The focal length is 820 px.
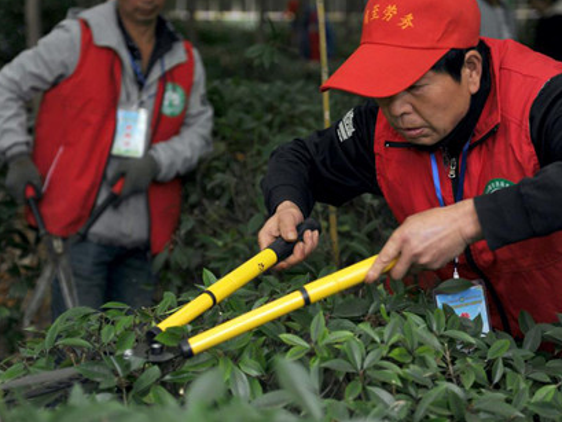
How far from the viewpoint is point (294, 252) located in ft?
7.51

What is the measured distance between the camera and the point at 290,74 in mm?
12969

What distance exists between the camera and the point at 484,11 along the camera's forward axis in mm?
5549

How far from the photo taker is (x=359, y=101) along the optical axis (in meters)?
4.89

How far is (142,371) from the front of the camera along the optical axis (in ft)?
5.86

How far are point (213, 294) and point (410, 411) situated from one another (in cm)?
57

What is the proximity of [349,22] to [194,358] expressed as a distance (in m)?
20.7

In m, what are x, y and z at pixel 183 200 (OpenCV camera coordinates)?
(-0.50, -0.06, 4.17)

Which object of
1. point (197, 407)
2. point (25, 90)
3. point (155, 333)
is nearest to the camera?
point (197, 407)

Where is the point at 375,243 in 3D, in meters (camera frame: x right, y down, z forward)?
(0.41, 0.14, 3.53)

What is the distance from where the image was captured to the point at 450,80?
2106 mm

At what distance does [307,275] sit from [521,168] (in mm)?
637

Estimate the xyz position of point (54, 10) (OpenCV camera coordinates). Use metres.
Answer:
(-3.59, -3.17, 12.97)

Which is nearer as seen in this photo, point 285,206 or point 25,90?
point 285,206

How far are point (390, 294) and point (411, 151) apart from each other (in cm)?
44

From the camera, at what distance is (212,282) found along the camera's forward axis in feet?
7.09

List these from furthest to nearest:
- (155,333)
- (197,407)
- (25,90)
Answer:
(25,90)
(155,333)
(197,407)

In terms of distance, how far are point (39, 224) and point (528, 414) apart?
8.47ft

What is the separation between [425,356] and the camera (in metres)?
1.77

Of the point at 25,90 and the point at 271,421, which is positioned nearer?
the point at 271,421

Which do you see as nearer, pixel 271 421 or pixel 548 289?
pixel 271 421

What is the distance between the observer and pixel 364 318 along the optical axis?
1.99 m

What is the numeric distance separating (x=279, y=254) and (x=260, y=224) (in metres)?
1.08
